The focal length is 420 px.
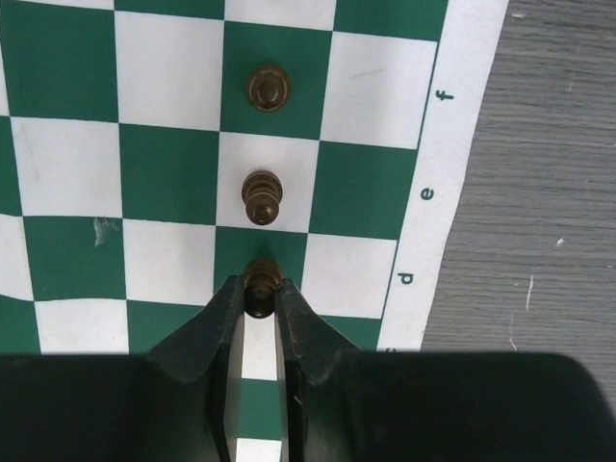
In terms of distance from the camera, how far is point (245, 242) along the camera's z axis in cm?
16.7

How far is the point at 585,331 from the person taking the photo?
0.656ft

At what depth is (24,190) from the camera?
15.0 centimetres

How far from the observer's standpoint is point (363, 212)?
0.168m

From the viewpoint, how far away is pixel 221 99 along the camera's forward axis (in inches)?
5.80

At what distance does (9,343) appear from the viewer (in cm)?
17.2

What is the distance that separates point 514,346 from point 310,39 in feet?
0.529

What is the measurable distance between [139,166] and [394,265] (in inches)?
4.31

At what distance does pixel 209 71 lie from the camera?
0.143 metres

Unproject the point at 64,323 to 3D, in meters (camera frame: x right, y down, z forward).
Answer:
(-0.106, 0.041, 0.171)

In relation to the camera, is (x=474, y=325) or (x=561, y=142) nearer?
(x=561, y=142)

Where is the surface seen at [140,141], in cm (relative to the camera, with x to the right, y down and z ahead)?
(-6.2, -3.3, 14.9)

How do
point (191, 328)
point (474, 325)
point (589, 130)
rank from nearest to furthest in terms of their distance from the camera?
point (191, 328) → point (589, 130) → point (474, 325)

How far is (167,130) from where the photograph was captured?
0.149 metres

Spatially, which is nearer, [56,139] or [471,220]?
[56,139]

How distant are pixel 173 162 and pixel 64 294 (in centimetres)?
7.6

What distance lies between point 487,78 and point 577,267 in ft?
0.301

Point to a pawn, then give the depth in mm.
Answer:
(262, 272), 157 mm
